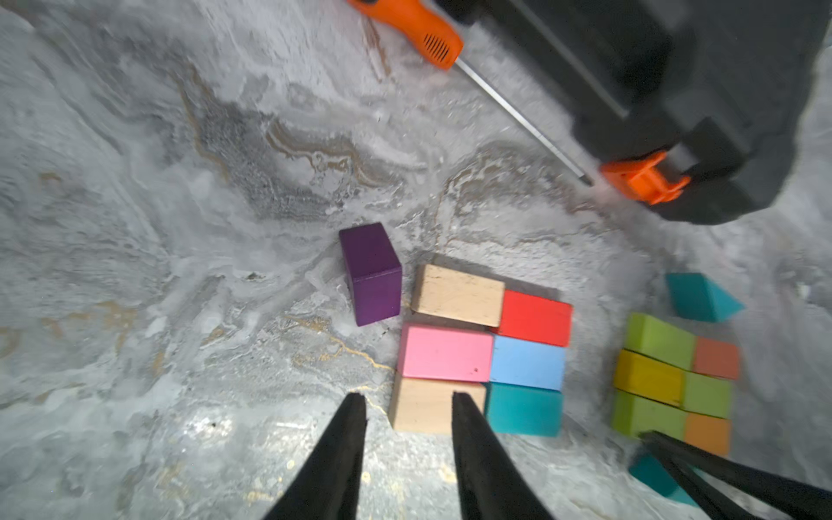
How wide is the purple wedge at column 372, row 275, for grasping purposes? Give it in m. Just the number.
0.030

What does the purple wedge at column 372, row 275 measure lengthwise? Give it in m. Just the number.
0.057

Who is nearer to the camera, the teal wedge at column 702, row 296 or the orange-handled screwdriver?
orange-handled screwdriver

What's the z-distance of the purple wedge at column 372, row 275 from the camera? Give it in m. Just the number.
0.158

